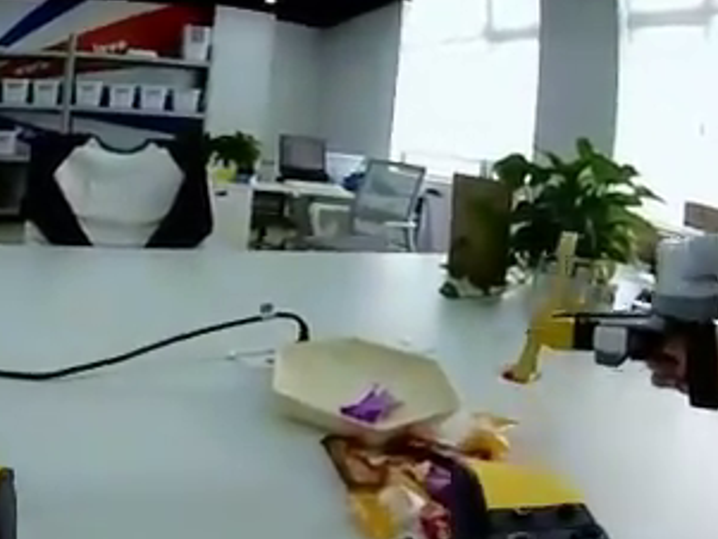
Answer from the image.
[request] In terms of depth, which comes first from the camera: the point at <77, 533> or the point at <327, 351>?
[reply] The point at <77, 533>.
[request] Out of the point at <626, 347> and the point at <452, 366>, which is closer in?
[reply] The point at <626, 347>.
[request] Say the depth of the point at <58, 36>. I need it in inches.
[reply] 157.5 inches.
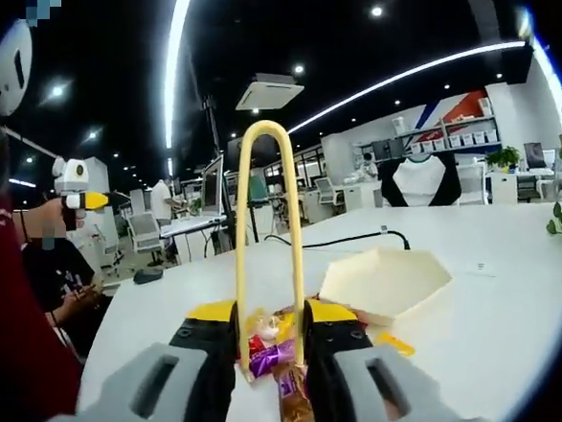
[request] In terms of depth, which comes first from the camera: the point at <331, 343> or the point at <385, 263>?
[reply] The point at <331, 343>.
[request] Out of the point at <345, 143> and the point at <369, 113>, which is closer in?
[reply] The point at <369, 113>.
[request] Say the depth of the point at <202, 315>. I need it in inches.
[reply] 3.2 inches.
